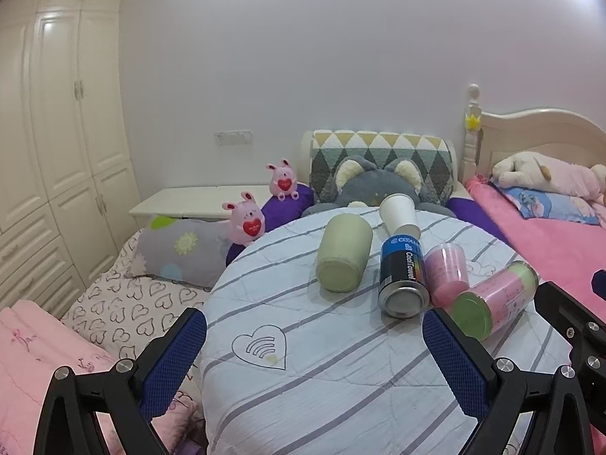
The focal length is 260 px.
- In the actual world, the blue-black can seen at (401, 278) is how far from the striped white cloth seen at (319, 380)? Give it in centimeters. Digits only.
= 15
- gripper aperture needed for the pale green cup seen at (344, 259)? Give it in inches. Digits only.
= 3
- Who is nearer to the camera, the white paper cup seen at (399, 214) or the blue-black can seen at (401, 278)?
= blue-black can
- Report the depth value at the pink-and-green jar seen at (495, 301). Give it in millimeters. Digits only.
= 232
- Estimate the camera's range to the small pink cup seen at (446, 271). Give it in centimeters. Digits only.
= 31
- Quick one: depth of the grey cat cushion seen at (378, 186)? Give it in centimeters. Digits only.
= 100
